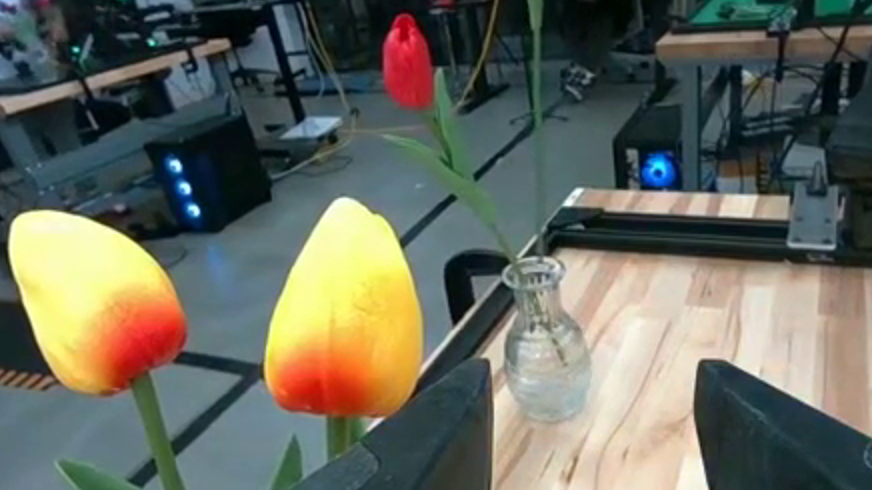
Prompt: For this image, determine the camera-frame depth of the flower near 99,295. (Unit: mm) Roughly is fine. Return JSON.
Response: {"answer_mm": 144}

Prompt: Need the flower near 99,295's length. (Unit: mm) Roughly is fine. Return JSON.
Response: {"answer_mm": 44}

